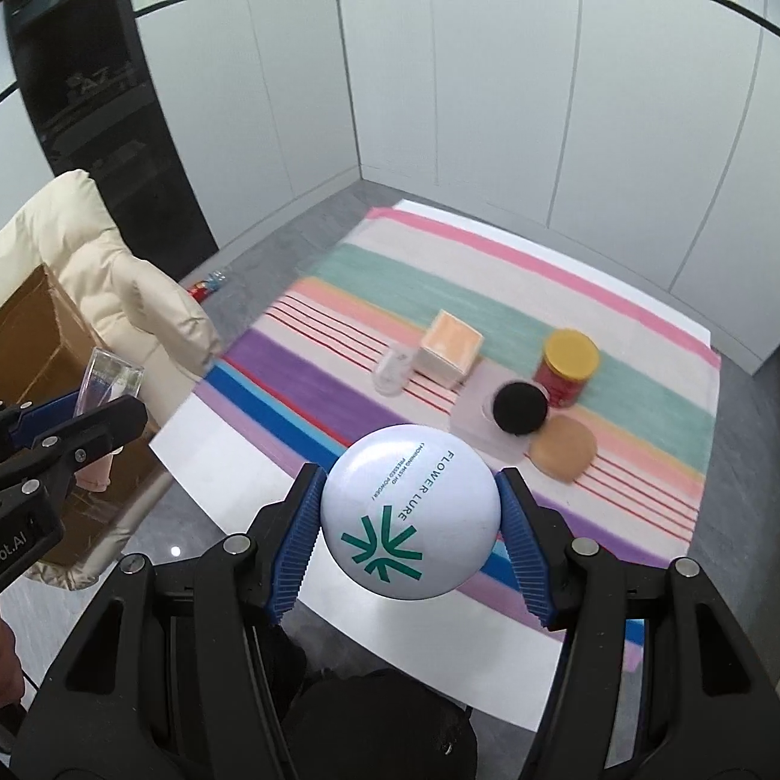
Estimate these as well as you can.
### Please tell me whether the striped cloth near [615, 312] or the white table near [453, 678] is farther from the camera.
The farther one is the striped cloth.

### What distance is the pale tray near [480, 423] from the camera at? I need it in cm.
Maybe 32.7 cm.

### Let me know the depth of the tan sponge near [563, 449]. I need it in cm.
Roughly 31.6 cm.

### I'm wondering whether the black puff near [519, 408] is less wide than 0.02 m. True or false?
False

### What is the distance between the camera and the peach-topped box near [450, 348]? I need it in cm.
Depth: 34.4 cm.

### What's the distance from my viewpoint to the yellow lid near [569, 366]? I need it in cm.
31.3 cm from the camera.

